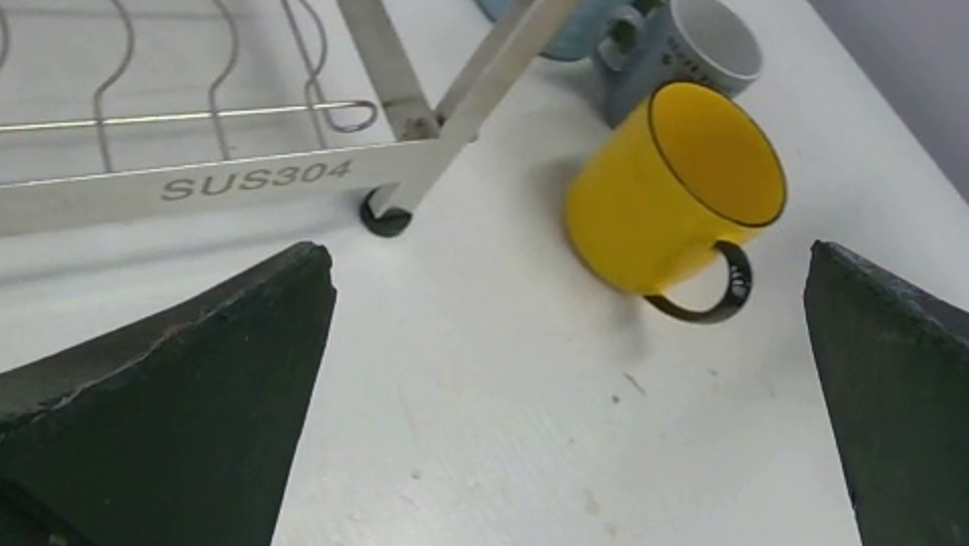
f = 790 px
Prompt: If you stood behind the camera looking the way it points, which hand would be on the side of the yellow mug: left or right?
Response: Right

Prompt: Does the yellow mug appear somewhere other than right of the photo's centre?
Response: No

